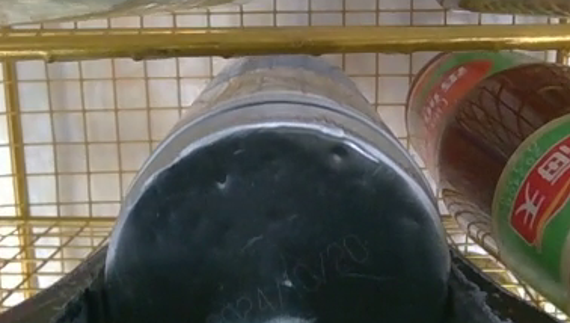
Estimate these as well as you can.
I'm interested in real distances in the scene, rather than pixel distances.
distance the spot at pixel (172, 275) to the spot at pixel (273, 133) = 2.8 cm
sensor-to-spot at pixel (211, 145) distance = 9.9 cm
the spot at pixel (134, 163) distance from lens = 30.6 cm
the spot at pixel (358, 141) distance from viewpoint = 10.0 cm
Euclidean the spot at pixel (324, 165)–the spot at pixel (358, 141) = 0.6 cm
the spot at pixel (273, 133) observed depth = 9.9 cm
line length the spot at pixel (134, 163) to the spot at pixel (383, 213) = 22.3 cm
